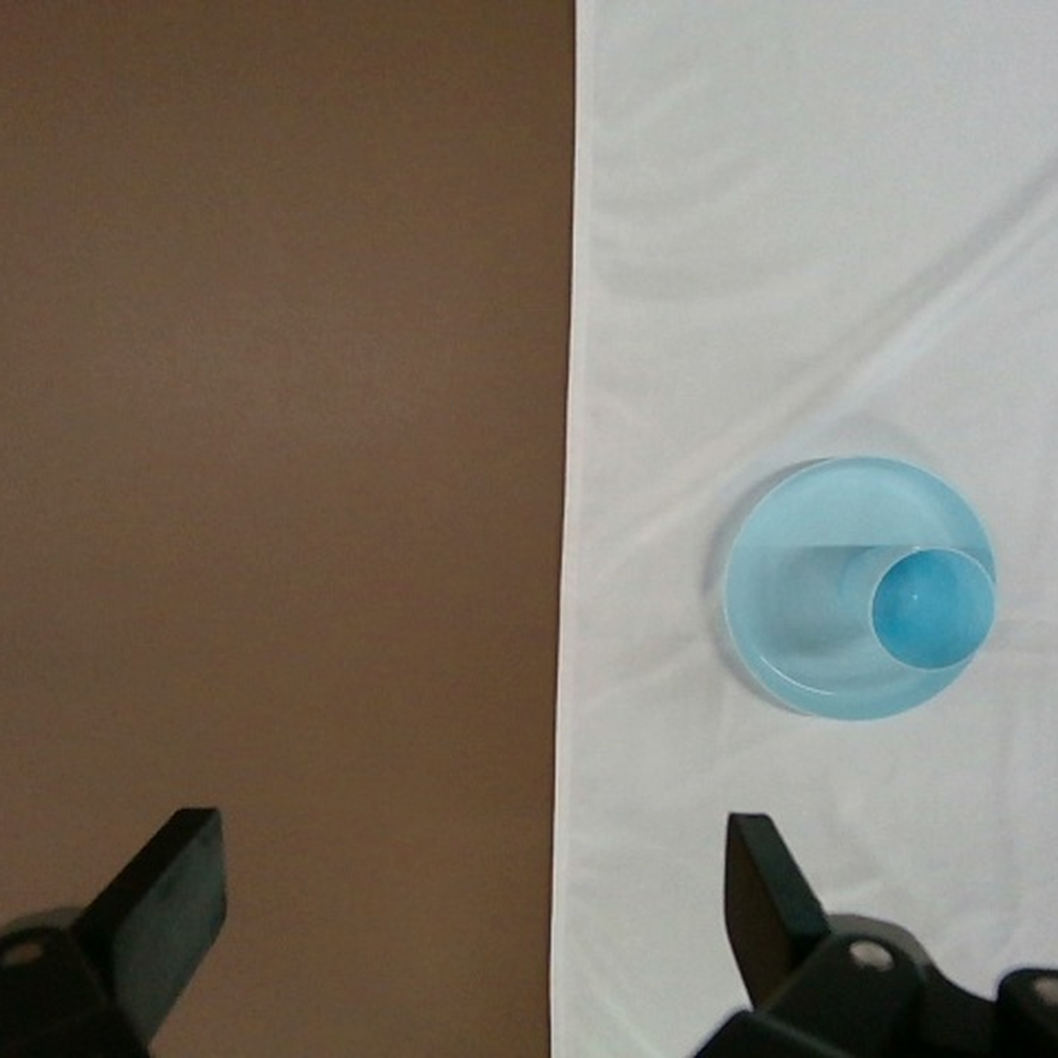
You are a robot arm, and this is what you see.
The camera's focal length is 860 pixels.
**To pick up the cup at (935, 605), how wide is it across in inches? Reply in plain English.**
The real-world width of the cup at (935, 605) is close to 3.8 in.

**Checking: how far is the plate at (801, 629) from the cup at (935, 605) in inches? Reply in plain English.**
The estimated distance from the cup at (935, 605) to the plate at (801, 629) is 3.6 in.

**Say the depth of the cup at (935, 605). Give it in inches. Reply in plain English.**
In this image, the depth of the cup at (935, 605) is roughly 21.5 in.

